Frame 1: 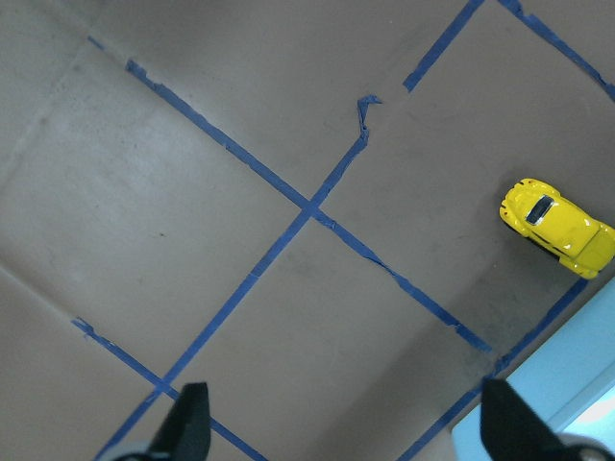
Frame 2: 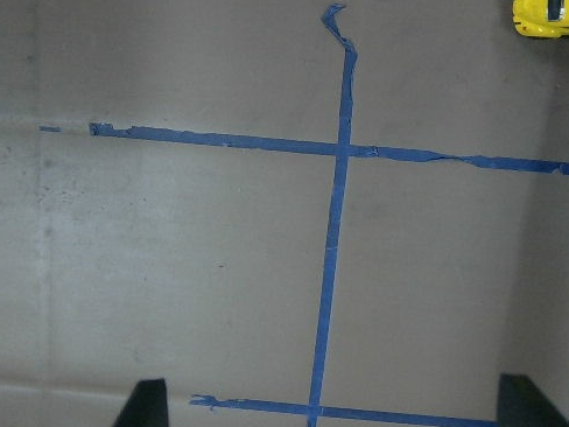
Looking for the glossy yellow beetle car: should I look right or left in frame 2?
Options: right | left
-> right
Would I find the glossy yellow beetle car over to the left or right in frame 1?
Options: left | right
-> right
